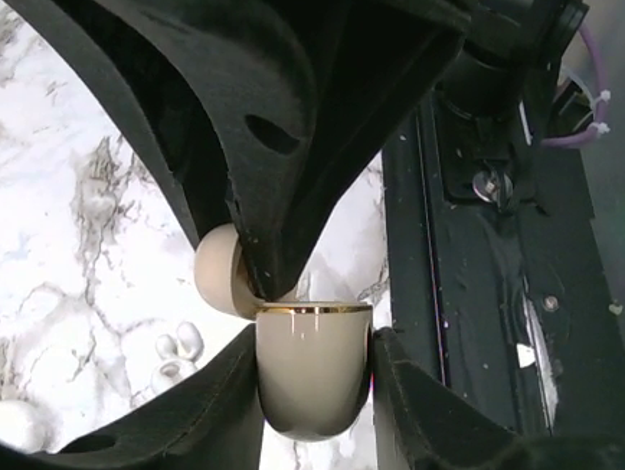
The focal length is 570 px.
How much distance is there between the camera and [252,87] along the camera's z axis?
66mm

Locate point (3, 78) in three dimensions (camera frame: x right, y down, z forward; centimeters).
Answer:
(-24.0, -12.1, 45.9)

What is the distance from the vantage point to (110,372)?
13.56 inches

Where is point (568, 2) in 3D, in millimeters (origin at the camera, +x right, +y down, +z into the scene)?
(154, -140, 338)

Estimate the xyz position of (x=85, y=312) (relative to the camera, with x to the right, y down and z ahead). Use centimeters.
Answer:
(-14.4, 5.0, 36.4)

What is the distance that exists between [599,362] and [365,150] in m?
0.311

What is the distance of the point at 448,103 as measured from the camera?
1.474 ft

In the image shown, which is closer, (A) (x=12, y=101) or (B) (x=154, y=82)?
(B) (x=154, y=82)

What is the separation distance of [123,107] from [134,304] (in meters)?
0.288

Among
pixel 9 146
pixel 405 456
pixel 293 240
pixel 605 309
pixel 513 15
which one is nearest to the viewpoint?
pixel 405 456

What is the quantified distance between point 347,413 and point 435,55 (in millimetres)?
78

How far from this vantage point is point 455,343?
1.196 ft

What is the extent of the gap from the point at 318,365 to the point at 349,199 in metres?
0.303

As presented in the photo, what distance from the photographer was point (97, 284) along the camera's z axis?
0.374 metres

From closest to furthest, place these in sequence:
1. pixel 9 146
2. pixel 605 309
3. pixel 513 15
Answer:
pixel 513 15
pixel 605 309
pixel 9 146

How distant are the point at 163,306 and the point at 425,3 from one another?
31.6cm

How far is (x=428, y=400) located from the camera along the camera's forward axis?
93mm

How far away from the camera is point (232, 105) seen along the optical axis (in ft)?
0.247

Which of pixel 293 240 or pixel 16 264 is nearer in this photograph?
pixel 293 240

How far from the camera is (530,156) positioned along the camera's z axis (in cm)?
43.8

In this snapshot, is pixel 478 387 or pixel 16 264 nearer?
pixel 478 387

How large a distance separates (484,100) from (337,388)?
1.170ft

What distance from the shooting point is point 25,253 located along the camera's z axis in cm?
38.3
